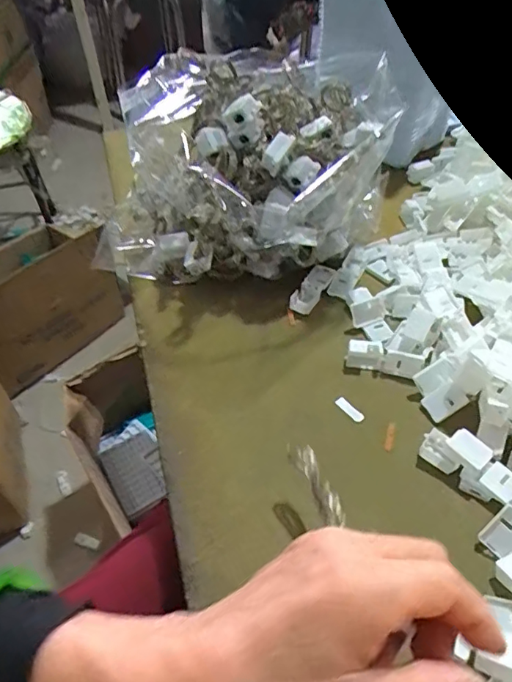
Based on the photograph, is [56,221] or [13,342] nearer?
[13,342]

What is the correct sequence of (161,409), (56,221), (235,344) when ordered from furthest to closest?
(56,221) > (235,344) > (161,409)

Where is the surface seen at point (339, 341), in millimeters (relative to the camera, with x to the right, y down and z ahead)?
(65, 0, 410)

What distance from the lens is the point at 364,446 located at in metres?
0.350

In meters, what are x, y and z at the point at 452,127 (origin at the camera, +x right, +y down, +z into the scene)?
(0.227, -0.248, 0.609)

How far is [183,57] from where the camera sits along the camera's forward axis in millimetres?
408

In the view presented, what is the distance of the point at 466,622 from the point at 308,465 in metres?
0.115

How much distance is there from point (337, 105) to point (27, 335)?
3.313ft

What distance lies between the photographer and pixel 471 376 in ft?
1.129

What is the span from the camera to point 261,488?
0.328m

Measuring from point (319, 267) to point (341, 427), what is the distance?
0.158 m

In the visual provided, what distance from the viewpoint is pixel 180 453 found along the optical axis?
0.347 metres

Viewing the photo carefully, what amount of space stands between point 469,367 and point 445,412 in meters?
0.036

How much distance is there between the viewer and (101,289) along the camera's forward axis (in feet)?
4.173

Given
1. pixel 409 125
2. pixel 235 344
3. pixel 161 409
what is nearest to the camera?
pixel 161 409

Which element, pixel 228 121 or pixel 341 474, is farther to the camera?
pixel 228 121

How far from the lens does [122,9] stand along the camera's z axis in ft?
6.289

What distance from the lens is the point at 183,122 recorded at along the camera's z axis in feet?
1.414

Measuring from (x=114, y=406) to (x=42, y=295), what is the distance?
0.338 metres

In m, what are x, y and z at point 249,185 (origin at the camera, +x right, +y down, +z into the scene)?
(-0.005, -0.120, 0.405)

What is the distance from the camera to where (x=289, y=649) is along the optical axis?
6.98 inches

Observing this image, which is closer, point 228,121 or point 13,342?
point 228,121

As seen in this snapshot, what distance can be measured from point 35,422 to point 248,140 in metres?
1.132
